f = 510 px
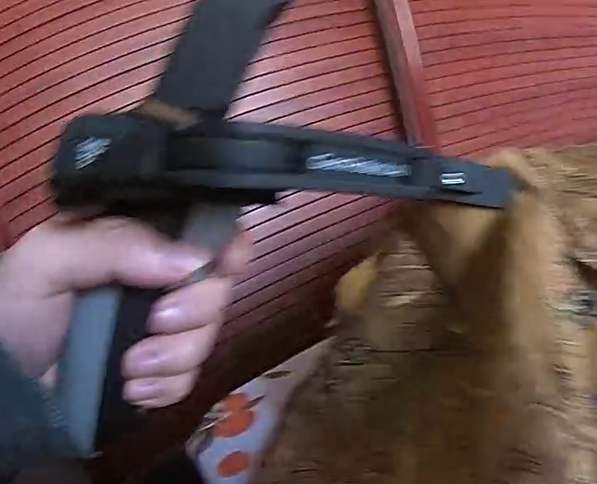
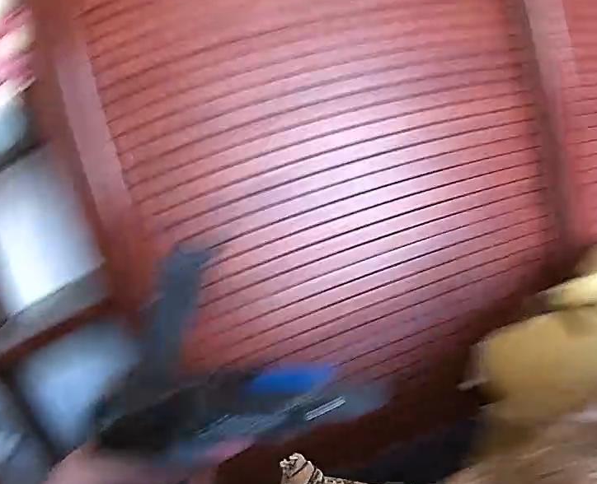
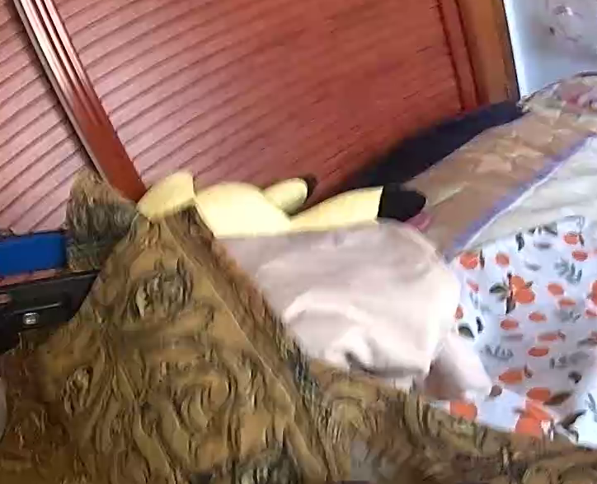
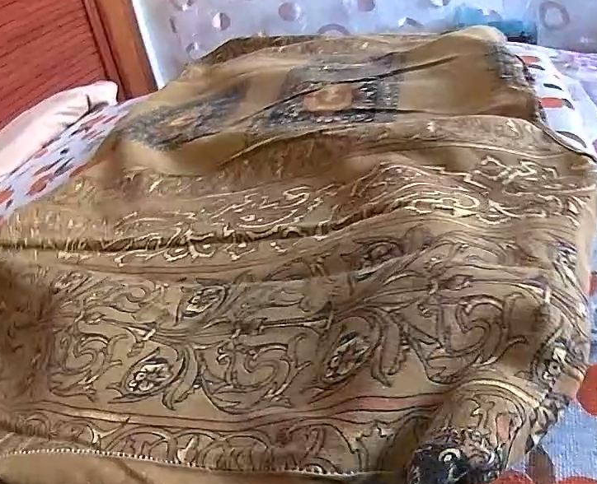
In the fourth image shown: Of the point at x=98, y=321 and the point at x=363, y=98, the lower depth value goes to the point at x=98, y=321.
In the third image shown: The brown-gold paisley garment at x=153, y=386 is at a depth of 13.9 centimetres.
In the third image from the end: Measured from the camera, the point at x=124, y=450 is 29.4 centimetres away.
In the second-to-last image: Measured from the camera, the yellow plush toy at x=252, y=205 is 53.1 centimetres away.
